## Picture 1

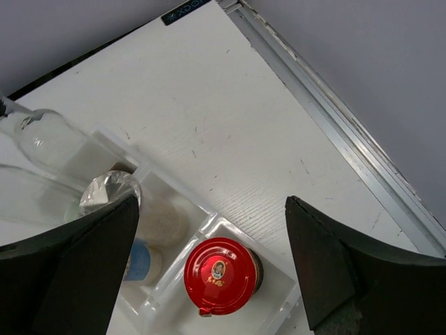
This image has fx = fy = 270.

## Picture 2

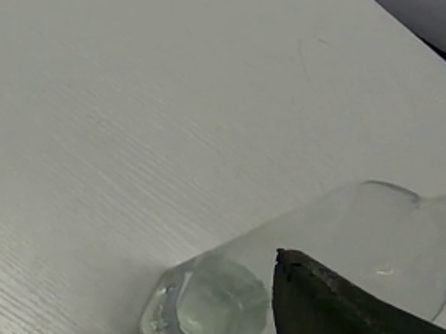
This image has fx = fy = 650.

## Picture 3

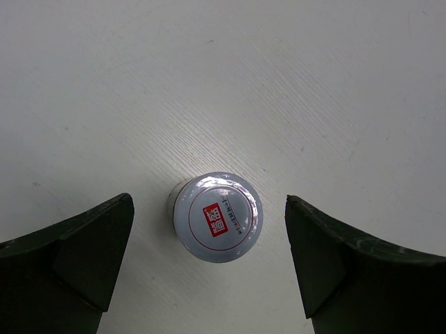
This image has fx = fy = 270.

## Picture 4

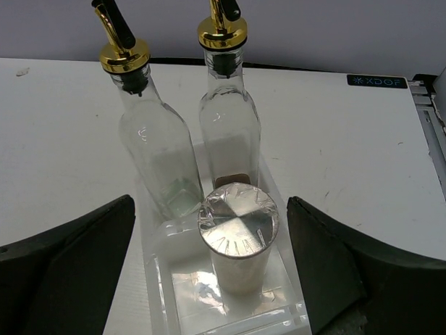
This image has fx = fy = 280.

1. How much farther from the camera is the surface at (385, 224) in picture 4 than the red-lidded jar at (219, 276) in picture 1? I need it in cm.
14.4
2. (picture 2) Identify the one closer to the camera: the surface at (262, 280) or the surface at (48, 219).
surface at (262, 280)
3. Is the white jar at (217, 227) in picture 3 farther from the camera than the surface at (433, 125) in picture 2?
No
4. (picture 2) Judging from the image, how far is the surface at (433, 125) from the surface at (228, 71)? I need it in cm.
20.1
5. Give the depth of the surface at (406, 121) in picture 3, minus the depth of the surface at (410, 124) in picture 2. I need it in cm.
-23.6
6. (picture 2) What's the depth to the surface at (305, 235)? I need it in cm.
27.7
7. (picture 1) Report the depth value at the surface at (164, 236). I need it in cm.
34.3
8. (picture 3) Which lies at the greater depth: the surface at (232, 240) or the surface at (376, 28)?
surface at (376, 28)
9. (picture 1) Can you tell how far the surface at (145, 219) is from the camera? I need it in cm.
28.2
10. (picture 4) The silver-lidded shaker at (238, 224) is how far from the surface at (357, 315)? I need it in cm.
16.3
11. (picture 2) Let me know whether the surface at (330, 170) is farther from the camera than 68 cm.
No
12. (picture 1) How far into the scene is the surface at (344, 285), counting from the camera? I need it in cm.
7.8
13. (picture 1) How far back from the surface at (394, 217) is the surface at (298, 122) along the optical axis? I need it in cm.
6.6
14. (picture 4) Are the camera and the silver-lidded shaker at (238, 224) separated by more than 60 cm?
No
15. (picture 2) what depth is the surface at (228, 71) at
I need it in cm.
50.3
